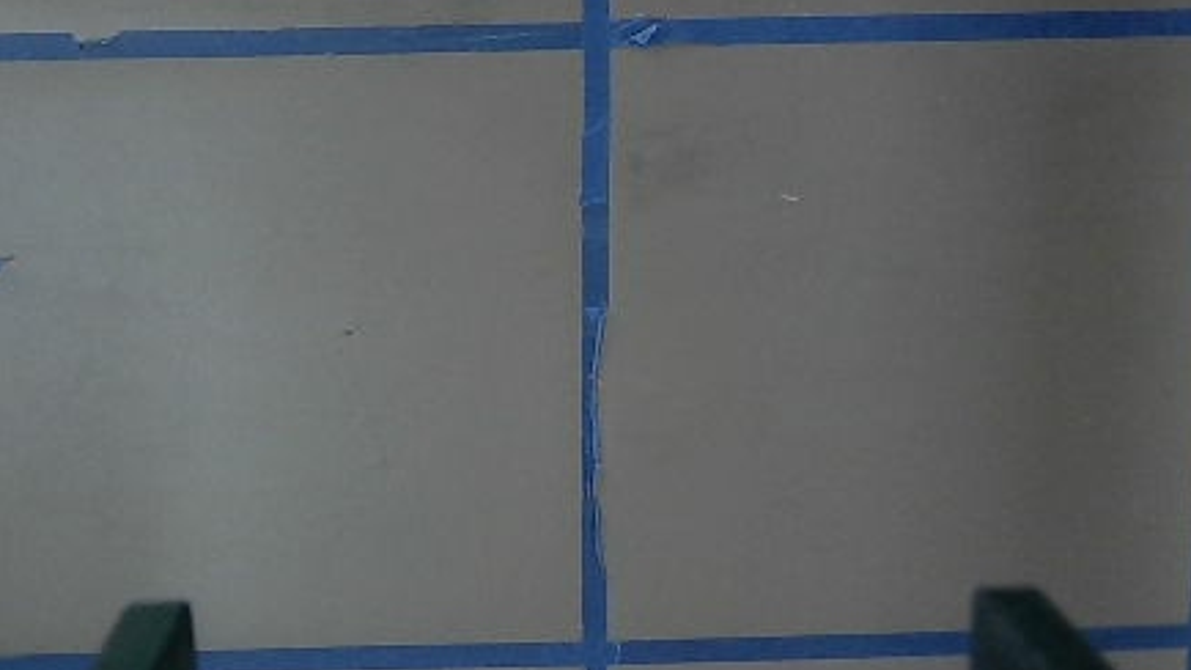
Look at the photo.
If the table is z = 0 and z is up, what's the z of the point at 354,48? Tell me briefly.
It's 0.0 cm up.
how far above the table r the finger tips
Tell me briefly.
I'd estimate 31.4 cm.
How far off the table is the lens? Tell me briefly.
The camera is at 46.6 cm.
